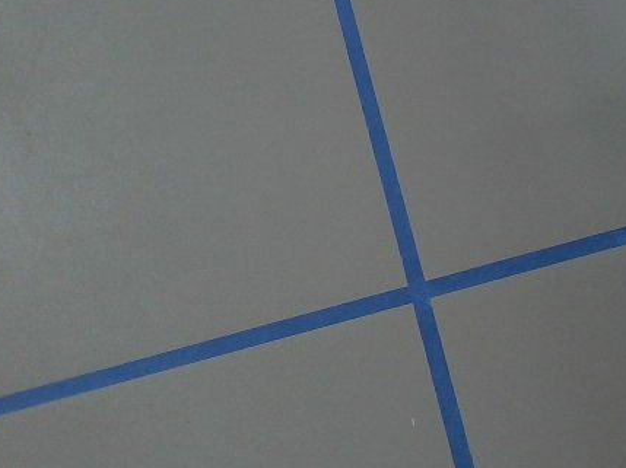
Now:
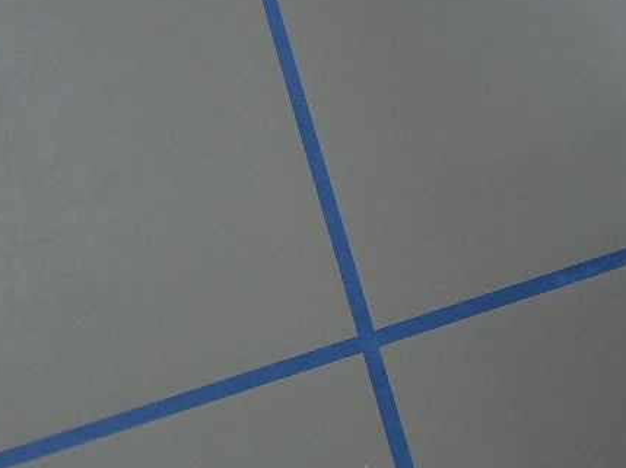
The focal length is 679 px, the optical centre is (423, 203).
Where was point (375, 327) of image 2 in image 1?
[426, 277]
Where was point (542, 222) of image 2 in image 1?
[605, 177]
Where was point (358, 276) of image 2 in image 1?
[410, 224]
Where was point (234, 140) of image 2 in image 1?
[284, 79]
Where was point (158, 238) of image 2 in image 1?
[203, 176]
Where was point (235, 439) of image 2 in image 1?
[279, 385]
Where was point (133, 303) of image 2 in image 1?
[177, 242]
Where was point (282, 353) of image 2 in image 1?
[329, 300]
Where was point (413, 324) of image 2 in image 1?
[466, 276]
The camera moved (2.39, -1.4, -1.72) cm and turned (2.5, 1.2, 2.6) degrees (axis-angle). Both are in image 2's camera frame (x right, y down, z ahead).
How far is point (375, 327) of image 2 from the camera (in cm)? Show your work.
In image 1: (426, 277)
Lens distortion: small
With the camera's turn undone = (426, 277) rotated by (-2.5, -1.2, -2.6) degrees = (416, 307)
Disparity in x = 416 - 375 = 41 px
Pixels from centre = 416 - 423 = -7 px
Depth = (focal length · move right - pixels from centre · move ahead) / disparity = (679 · 2.39 - (-7) · (-1.72)) / 41 = (1622.81 - 12.04) / 41 = 1610.77 / 41 = 39.3 cm
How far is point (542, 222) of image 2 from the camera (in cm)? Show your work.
In image 1: (605, 177)
Lens distortion: small
With the camera's turn undone = (605, 177) rotated by (-2.5, -1.2, -2.6) degrees = (589, 199)
Disparity in x = 589 - 542 = 47 px
Pixels from centre = 589 - 423 = 166 px
Depth = (focal length · move right - pixels from centre · move ahead) / disparity = (679 · 2.39 - 166 · (-1.72)) / 47 = (1622.81 - (-285.52)) / 47 = 1908.33 / 47 = 40.6 cm
